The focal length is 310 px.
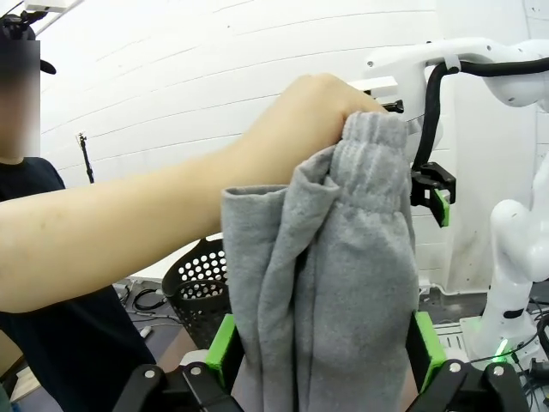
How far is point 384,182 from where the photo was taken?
0.111 metres

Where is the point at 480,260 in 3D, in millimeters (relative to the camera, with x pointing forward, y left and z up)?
(1663, -1329, -323)

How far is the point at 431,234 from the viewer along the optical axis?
1702mm

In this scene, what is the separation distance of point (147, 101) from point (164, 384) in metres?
2.095

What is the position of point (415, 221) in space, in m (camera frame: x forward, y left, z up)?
(1.697, -0.837, -0.064)

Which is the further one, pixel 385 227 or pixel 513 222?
pixel 513 222

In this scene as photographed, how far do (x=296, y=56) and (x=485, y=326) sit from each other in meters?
1.547

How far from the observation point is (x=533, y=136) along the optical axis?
1.295 meters

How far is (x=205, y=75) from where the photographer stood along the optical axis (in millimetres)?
1720

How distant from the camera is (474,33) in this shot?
1236 mm

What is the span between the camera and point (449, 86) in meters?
1.371

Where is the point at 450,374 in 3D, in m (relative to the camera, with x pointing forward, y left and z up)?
(0.077, -0.056, -0.052)

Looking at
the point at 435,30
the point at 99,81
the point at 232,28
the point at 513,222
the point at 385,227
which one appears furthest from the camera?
the point at 99,81

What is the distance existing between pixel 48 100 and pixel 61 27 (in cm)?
63.9

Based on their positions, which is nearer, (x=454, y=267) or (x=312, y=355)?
(x=312, y=355)

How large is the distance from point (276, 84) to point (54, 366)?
164.0cm

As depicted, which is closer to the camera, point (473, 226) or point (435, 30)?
point (435, 30)

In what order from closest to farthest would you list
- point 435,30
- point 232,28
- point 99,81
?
point 435,30 → point 232,28 → point 99,81

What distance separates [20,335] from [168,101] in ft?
5.657

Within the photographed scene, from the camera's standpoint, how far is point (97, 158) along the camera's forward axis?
2.112m

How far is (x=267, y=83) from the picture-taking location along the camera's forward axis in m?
1.659

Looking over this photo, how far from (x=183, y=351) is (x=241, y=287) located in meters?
0.661

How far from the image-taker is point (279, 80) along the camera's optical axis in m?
1.640
